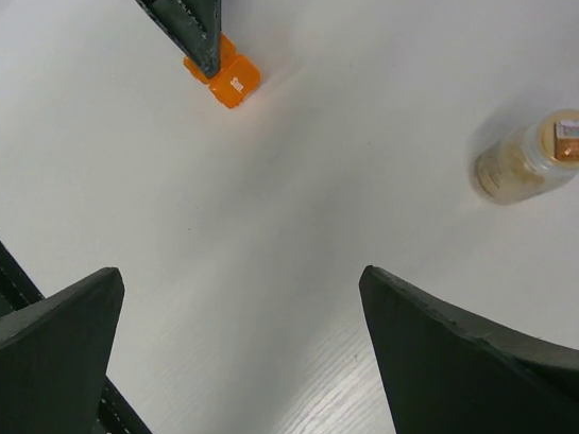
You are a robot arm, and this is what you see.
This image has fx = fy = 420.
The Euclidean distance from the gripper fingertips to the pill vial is 23 cm.
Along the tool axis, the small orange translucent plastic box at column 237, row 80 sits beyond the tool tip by 24 cm.
